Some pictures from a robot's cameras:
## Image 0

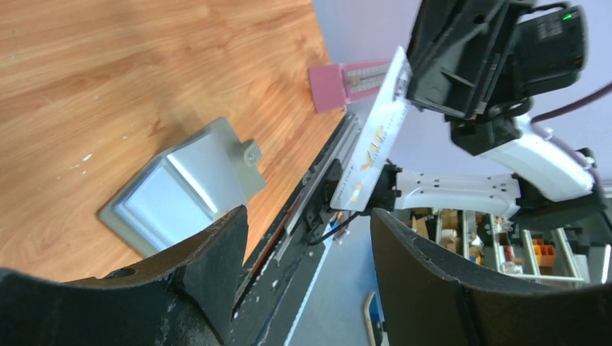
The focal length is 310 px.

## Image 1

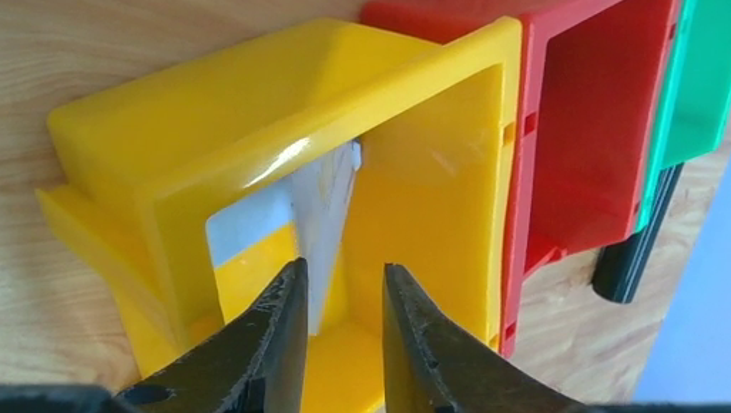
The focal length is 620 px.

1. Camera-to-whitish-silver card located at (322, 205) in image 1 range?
About 21.9 cm.
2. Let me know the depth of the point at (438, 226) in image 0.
Maybe 464.9 cm.
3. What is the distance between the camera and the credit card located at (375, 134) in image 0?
It's 16.6 cm away.
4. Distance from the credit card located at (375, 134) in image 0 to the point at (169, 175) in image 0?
22.9 cm
